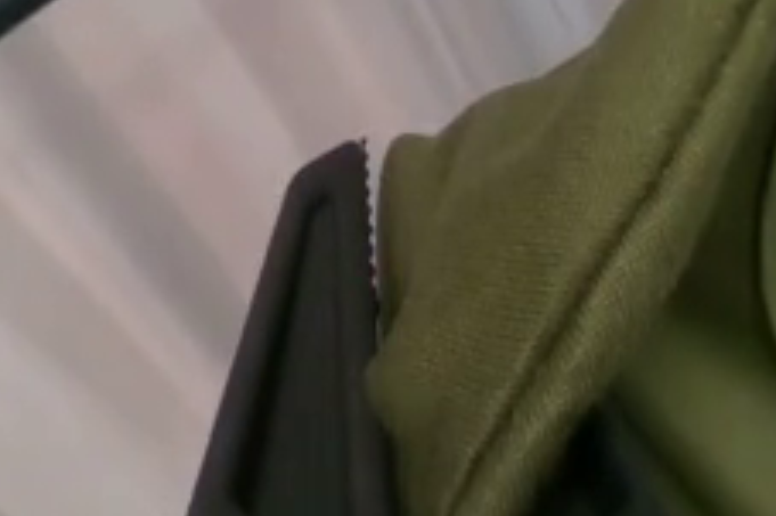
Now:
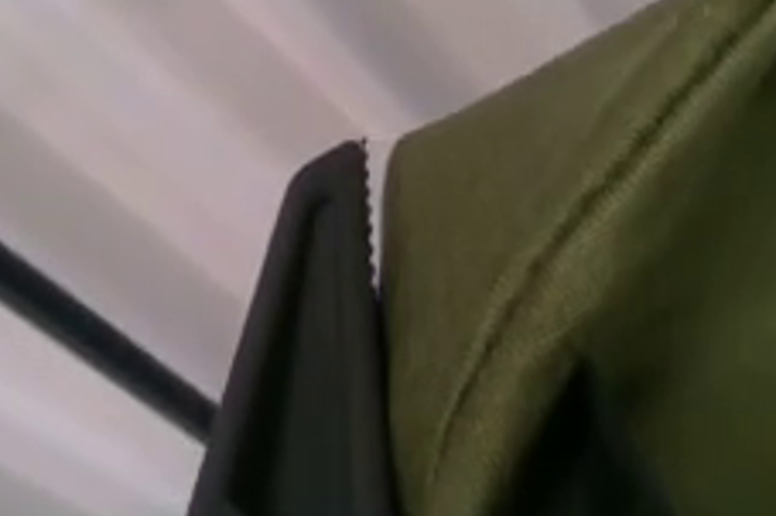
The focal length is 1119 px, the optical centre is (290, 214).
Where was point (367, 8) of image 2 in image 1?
[178, 258]
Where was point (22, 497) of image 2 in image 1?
out of view
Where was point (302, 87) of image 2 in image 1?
[111, 330]
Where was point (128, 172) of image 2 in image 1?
out of view
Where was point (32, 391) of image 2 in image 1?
out of view
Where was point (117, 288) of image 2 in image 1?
out of view
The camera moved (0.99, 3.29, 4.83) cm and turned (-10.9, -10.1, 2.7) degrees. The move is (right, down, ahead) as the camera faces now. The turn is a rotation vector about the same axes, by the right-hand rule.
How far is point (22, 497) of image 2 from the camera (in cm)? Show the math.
Same point in image 1: out of view, so can't triangulate
Depth by eye: about 141.3 cm
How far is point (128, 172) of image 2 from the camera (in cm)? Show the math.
Same point in image 1: out of view, so can't triangulate
Depth by eye: about 124.5 cm
